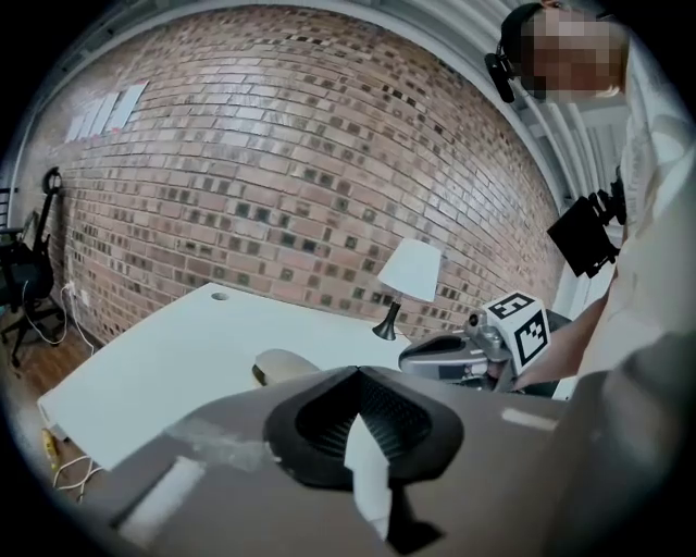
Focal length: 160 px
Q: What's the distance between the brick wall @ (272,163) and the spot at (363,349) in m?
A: 0.675
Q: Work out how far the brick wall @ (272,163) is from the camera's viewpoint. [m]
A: 0.453
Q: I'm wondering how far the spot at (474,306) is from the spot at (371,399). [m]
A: 1.036
